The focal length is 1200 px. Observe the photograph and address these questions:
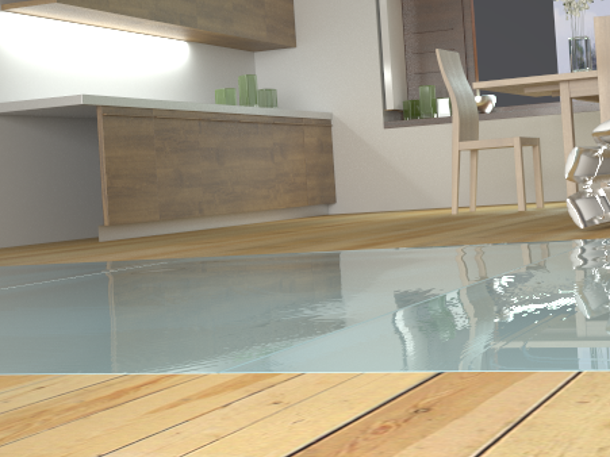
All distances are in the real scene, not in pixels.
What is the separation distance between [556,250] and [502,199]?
569 cm

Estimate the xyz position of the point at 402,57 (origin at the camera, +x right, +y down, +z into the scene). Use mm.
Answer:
(776, -1365, 9480)

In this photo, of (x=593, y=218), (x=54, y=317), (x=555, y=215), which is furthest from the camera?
(x=555, y=215)

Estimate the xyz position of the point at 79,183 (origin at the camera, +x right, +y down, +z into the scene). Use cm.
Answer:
(-139, -28, 752)

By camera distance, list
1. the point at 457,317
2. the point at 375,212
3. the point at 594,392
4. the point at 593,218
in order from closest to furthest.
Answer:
1. the point at 594,392
2. the point at 457,317
3. the point at 593,218
4. the point at 375,212

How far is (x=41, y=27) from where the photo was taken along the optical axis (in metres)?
7.24

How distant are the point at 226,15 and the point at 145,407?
745 cm

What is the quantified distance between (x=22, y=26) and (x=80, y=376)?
19.2 ft

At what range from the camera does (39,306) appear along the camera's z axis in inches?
105

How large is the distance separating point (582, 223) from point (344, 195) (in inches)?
212

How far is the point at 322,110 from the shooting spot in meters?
9.48

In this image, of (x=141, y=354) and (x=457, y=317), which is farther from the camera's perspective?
(x=457, y=317)

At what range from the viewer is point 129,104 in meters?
6.88

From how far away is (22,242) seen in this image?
7020 mm

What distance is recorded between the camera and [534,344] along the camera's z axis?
152 centimetres

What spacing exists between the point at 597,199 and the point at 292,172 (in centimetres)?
476

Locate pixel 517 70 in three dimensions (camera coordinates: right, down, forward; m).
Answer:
(1.66, -1.23, 9.22)

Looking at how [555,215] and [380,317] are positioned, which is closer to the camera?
[380,317]

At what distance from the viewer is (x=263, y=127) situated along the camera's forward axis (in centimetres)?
840

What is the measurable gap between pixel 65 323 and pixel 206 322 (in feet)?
1.02

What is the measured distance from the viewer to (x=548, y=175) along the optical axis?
8.73m

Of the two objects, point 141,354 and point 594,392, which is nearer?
point 594,392

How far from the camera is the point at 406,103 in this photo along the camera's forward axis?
9298 mm
